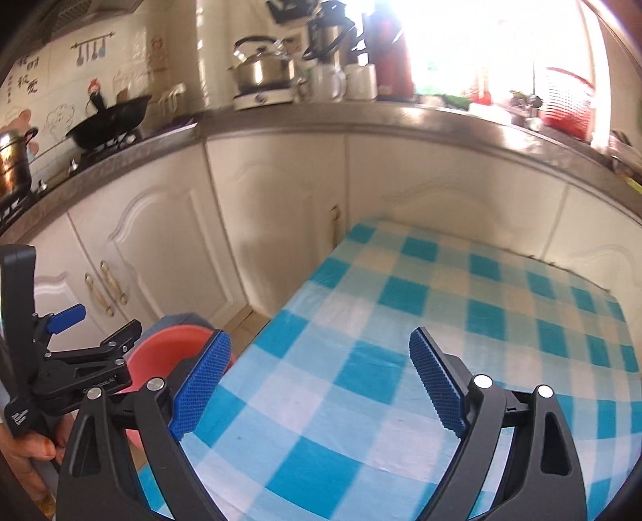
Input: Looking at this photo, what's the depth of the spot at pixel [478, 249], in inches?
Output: 14.3
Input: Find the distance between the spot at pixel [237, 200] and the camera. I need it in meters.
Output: 0.633
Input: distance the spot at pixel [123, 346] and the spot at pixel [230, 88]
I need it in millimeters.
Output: 1083
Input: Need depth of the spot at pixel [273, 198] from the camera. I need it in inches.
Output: 22.2
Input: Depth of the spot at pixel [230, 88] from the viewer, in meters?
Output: 0.804
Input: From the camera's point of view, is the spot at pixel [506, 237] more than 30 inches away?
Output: No
